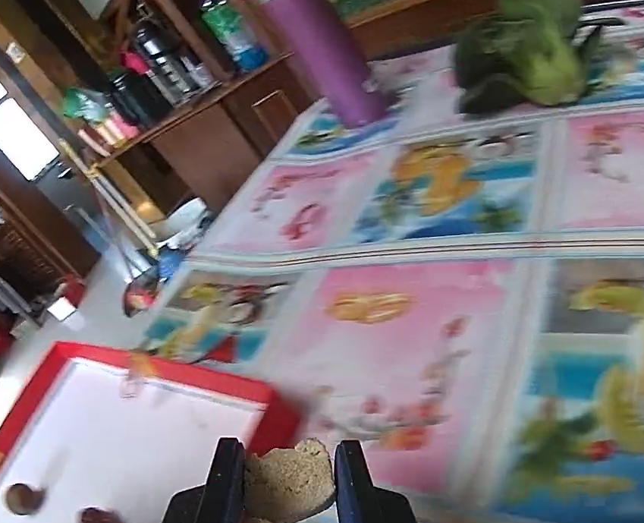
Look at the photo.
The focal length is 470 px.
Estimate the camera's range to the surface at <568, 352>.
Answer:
17.3cm
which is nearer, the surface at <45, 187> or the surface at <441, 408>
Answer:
the surface at <441, 408>
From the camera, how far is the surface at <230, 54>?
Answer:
147.3cm
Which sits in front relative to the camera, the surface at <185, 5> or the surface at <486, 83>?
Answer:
the surface at <486, 83>
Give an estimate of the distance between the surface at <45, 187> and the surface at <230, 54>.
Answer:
332.5cm
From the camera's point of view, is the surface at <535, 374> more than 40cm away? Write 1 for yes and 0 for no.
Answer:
0
